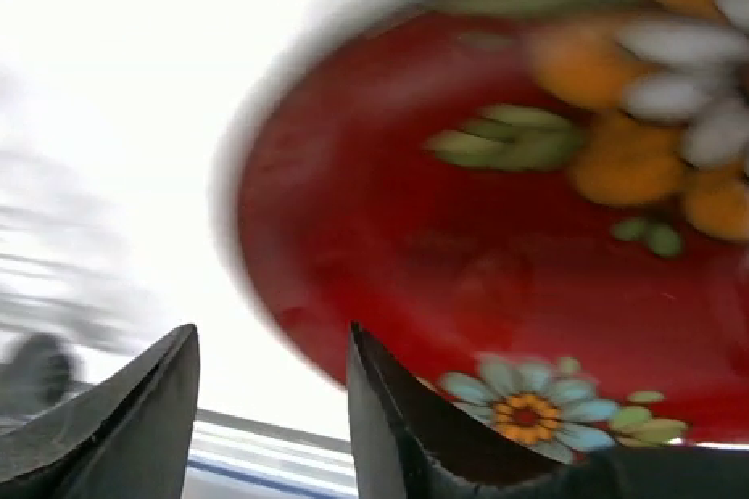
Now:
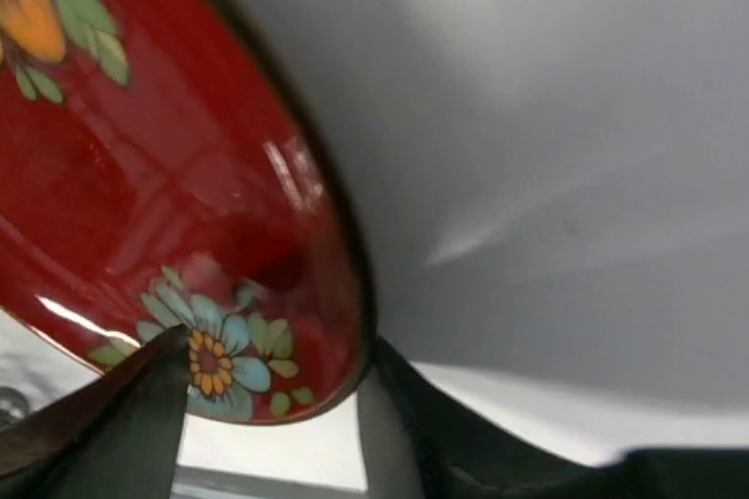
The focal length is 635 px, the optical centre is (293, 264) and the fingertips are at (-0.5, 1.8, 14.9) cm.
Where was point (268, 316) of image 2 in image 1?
[659, 413]
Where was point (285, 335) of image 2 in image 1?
[672, 430]
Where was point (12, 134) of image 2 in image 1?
[532, 242]
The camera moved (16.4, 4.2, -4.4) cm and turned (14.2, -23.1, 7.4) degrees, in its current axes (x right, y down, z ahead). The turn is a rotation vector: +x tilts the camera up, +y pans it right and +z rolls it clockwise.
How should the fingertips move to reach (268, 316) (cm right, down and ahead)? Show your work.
In image 1: (659, 413)
Lens distortion: small
Without the rotation = (659, 413) rotated by (-14.2, 23.1, -7.4) degrees = (1271, 614)
Disparity in x = 1271 - 268 = 1003 px
Pixels from centre = 1271 - 293 = 978 px
Depth = (focal length × move right - pixels from centre × move ahead) / disparity = (635 × 16.4 - 978 × (-4.4)) / 1003 = (10414 - (-4303.2)) / 1003 = 14717.2 / 1003 = 14.7 cm
Right of the camera = (x - centre x) × depth / focal length = (268 - 293) × 14.7 / 635 = -0.6 cm
Down from the camera = (y - centre y) × depth / focal length = (316 - 264) × 14.7 / 635 = 1.2 cm
From the fingertips = (right, down, depth) - fingertips = (-0.6, 1.2, 14.7) - (-0.5, 1.8, 14.9) = (-0.1, -0.6, -0.2) cm
Between the fingers? yes
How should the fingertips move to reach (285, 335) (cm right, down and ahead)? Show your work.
In image 1: (672, 430)
Lens distortion: small
Without the rotation = (672, 430) rotated by (-14.2, 23.1, -7.4) degrees = (1317, 646)
Disparity in x = 1317 - 285 = 1032 px
Pixels from centre = 1317 - 293 = 1024 px
Depth = (focal length × move right - pixels from centre × move ahead) / disparity = (635 × 16.4 - 1024 × (-4.4)) / 1032 = (10414 - (-4505.6)) / 1032 = 14919.6 / 1032 = 14.5 cm
Right of the camera = (x - centre x) × depth / focal length = (285 - 293) × 14.5 / 635 = -0.2 cm
Down from the camera = (y - centre y) × depth / focal length = (335 - 264) × 14.5 / 635 = 1.6 cm
From the fingertips = (right, down, depth) - fingertips = (-0.2, 1.6, 14.5) - (-0.5, 1.8, 14.9) = (0.3, -0.2, -0.4) cm
Between the fingers? yes
